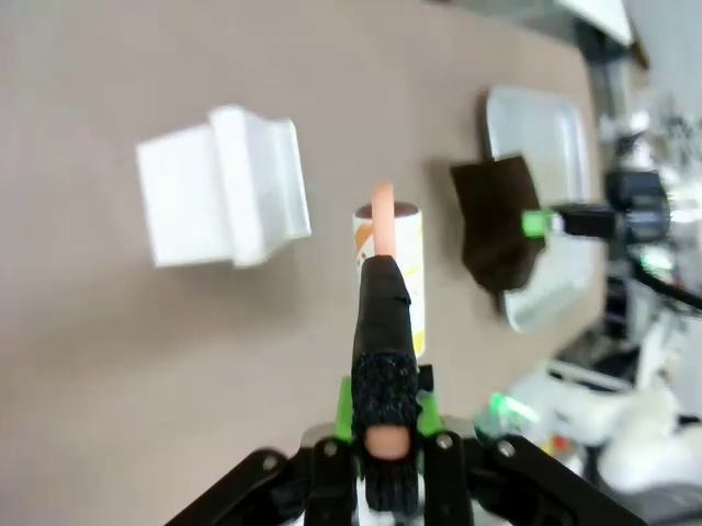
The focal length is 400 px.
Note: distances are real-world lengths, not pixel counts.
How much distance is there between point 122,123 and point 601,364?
2.507m

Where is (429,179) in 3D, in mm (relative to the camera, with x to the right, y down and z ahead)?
(96, -110, 471)

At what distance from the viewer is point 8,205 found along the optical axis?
236 millimetres

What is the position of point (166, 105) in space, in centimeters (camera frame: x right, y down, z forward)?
(-16.0, -14.2, 30.1)

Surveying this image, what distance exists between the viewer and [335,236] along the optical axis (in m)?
0.410

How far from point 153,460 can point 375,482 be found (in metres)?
0.321

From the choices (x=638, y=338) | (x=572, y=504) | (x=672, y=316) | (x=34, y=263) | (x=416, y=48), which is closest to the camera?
(x=572, y=504)

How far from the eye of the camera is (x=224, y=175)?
0.260m

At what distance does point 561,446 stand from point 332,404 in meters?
0.843

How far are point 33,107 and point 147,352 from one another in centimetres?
23.9

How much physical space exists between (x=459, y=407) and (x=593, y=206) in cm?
34.9

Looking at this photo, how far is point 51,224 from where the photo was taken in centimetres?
26.1

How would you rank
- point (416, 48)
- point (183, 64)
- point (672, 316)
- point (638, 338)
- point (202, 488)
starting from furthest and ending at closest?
1. point (672, 316)
2. point (638, 338)
3. point (416, 48)
4. point (202, 488)
5. point (183, 64)

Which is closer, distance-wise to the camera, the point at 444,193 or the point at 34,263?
the point at 34,263

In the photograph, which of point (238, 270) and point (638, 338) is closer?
point (238, 270)

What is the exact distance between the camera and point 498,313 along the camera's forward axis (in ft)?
1.900

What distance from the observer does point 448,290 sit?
511 millimetres

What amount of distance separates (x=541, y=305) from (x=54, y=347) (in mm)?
690

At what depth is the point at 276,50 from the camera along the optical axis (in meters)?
0.348

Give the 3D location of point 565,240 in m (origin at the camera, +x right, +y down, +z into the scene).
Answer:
(0.405, -0.054, 0.676)

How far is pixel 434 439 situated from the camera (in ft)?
0.337

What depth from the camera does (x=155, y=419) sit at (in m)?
0.327
